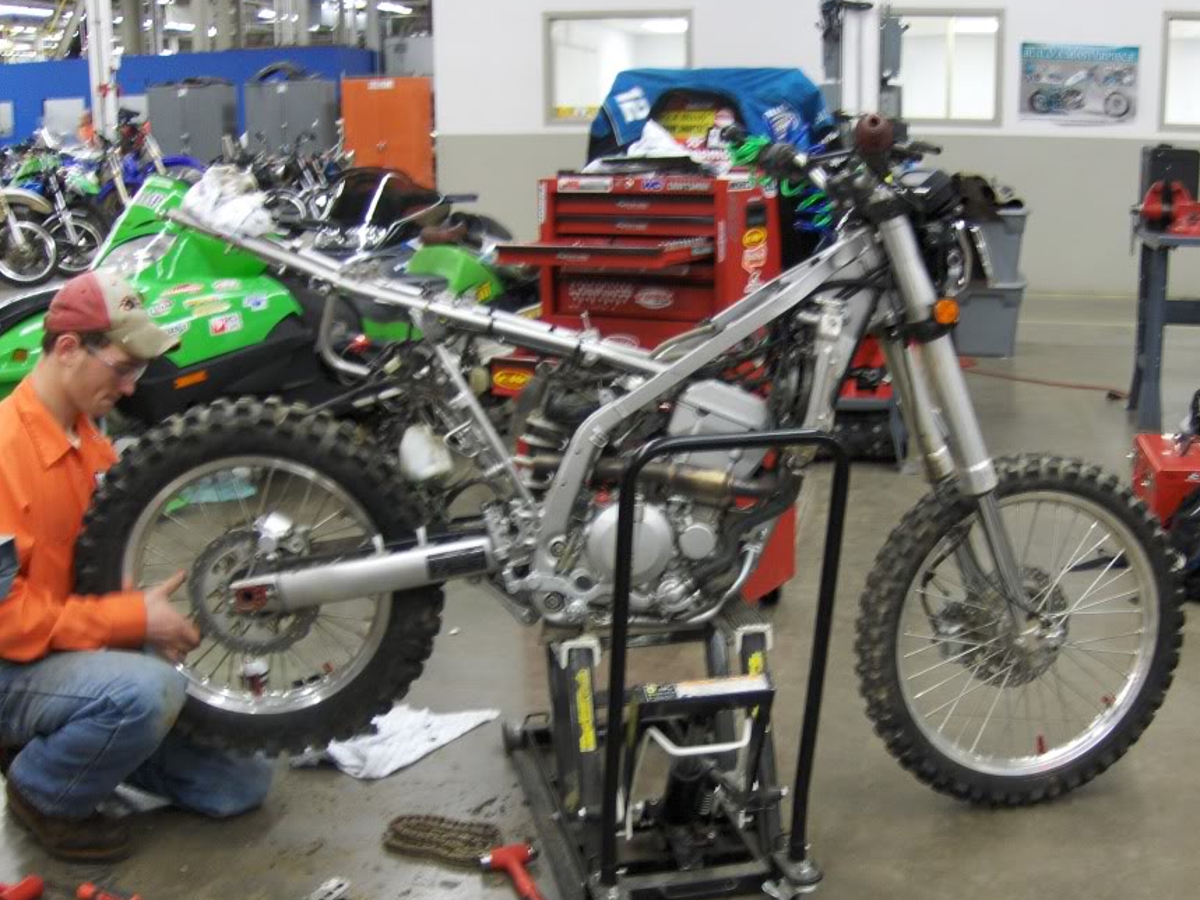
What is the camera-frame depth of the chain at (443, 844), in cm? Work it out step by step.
Edges: (385, 829), (501, 845)
Physical span parallel to the image plane: about 22.0 cm
Apparent span = sqrt((501 - 385)^2 + (845 - 829)^2) = 117 px
Focal length: about 1440 px
Distance from the camera = focal length * physical span / apparent span = 1440 * 22.0 / 117 = 270.8 cm
